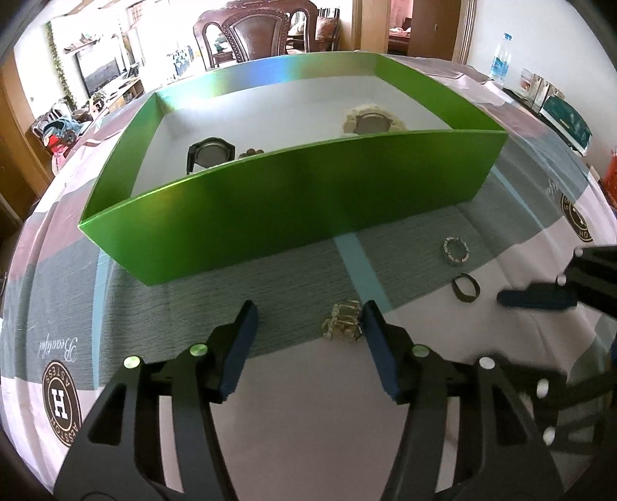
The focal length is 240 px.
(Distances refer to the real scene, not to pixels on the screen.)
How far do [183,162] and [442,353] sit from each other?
272 millimetres

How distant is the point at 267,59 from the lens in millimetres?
201

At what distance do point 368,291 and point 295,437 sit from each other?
3.65 inches

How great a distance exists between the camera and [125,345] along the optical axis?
113mm

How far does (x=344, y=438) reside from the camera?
88mm

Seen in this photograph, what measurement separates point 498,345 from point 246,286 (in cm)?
16.8

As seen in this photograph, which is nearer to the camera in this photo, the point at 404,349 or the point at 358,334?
the point at 404,349

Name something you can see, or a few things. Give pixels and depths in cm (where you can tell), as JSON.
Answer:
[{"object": "water bottle", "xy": [499, 53]}, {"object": "black watch", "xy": [210, 152], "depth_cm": 18.1}, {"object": "dark ring", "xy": [467, 288]}, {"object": "pale watch", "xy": [372, 121], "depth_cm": 19.0}, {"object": "silver beaded ring", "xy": [455, 251]}, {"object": "green box", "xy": [292, 204], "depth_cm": 11.6}]

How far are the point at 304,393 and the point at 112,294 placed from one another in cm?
15.7

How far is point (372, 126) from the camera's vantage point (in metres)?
0.193

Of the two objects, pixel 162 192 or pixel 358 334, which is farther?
pixel 358 334

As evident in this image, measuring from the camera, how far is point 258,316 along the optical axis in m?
0.127

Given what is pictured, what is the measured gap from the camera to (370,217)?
14.8 centimetres

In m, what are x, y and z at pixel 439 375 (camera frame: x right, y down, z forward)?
(0.043, 0.043, 0.060)

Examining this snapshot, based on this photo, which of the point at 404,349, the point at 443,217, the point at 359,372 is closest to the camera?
the point at 404,349

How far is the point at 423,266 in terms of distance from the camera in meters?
0.141

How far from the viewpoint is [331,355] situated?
0.377 ft

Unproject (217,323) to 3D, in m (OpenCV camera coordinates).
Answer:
(-0.053, 0.046, 0.125)
